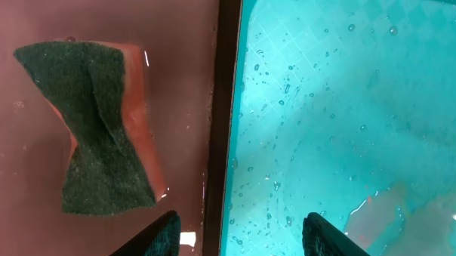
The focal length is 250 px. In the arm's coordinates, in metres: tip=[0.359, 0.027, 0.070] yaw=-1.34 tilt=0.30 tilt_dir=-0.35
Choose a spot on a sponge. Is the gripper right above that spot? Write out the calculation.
Sponge: at (86, 74)
Spot straight below the gripper: (222, 165)
Error right in the picture ≈ -0.068 m
Error up in the picture ≈ 0.057 m
Picture right, in the arm's axes = (cos(yaw), sin(yaw)) = (cos(-1.34), sin(-1.34)) = (0.229, -0.973)
Picture up, in the arm's axes = (-sin(yaw), cos(yaw)) = (0.973, 0.229)
Move = error right × picture right + error up × picture up = -0.068 × (0.229, -0.973) + 0.057 × (0.973, 0.229) = (0.040, 0.079) m
Goal = tip + move = (0.359, 0.027) + (0.040, 0.079) = (0.399, 0.106) m
Distance to move = √(0.040² + 0.079²) = 0.089 m
Lined up (within 0.02 m)? 0.089 ≥ 0.02, so no
